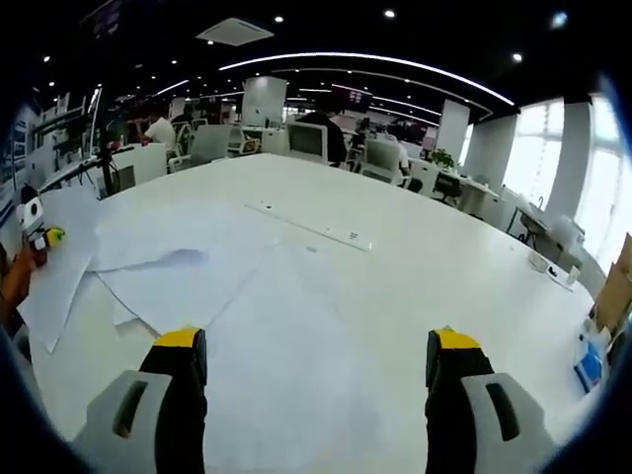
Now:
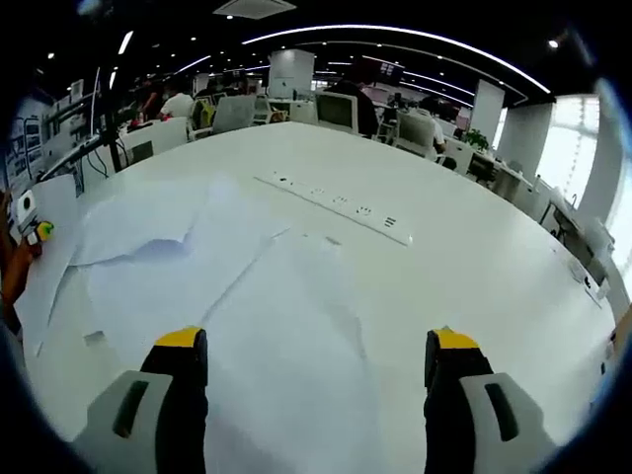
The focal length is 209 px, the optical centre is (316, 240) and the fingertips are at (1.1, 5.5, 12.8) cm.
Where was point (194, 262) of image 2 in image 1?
[202, 271]
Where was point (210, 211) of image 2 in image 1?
[213, 230]
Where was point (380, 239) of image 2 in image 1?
[352, 251]
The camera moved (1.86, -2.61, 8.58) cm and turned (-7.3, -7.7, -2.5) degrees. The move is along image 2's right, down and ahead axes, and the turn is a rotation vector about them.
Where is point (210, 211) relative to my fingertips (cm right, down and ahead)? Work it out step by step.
Same point in image 1: (213, 230)
Lens distortion: small
Corrected for the turn = (213, 230) rotated by (7.3, 7.7, 2.5) degrees = (246, 201)
Disparity in x = 246 - 210 = 36 px
Pixels from centre = 246 - 316 = -70 px
Depth = (focal length * move right - pixels from centre * move ahead) / disparity = (209 * 1.86 - (-70) * 8.58) / 36 = (388.74 - (-600.6)) / 36 = 989.34 / 36 = 27.5 cm
Right of the camera ≈ -15.4 cm
Down from the camera ≈ -4.1 cm
From the fingertips = (right, down, depth) - fingertips = (-15.4, -4.1, 27.5) - (1.1, 5.5, 12.8) = (-16.5, -9.6, 14.7) cm
If I closed now, would that point be between the fingertips? no
